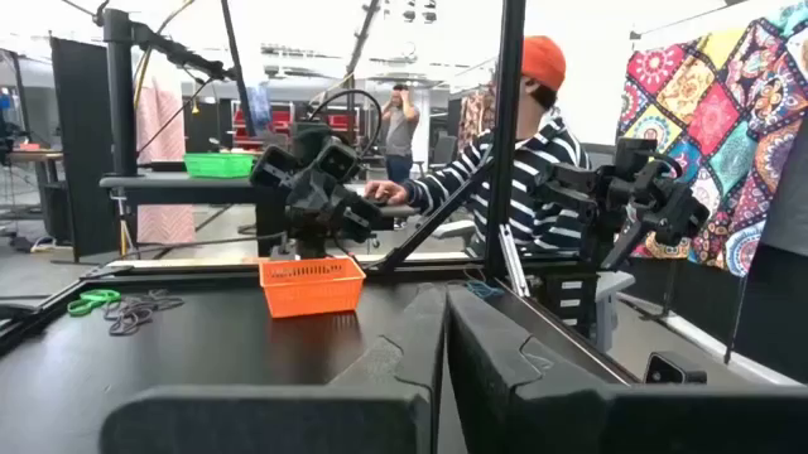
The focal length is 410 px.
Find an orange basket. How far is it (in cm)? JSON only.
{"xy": [312, 285], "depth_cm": 57.6}
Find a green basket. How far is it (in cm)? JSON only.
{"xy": [206, 164], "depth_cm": 102.0}
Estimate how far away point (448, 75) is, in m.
3.49
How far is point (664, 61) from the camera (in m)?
1.54
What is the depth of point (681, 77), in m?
1.48
